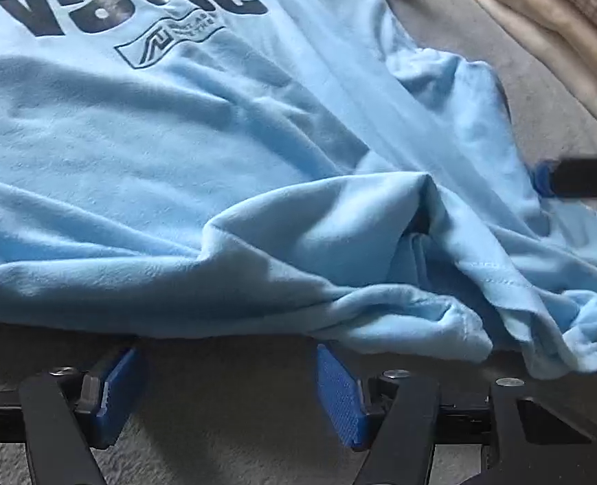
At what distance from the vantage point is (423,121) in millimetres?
312

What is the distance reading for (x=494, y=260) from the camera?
214mm

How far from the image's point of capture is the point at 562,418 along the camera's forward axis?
3.26 inches

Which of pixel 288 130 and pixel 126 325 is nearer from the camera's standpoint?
pixel 126 325

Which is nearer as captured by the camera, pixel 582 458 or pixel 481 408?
pixel 582 458

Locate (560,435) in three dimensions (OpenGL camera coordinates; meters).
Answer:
(0.049, -0.035, -0.081)

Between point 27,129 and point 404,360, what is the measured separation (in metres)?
0.18

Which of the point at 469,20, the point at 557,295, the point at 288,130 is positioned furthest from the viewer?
the point at 469,20

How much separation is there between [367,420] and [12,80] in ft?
0.65

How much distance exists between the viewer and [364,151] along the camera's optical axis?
10.48 inches

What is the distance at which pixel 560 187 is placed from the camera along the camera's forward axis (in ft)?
0.64

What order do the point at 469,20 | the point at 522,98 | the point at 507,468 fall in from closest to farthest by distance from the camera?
the point at 507,468 → the point at 522,98 → the point at 469,20

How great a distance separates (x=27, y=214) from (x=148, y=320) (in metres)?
0.06

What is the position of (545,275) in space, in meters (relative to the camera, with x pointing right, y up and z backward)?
(0.149, -0.020, -0.285)

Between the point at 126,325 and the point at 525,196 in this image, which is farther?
the point at 525,196

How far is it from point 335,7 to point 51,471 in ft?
1.19

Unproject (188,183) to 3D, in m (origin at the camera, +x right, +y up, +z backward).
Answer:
(-0.045, 0.024, -0.207)

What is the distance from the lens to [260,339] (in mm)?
184

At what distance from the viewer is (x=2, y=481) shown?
117 millimetres

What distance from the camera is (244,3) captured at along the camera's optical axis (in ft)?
1.00

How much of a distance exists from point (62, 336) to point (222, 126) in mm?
123

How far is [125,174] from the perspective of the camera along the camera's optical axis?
195mm

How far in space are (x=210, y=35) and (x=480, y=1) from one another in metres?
0.43
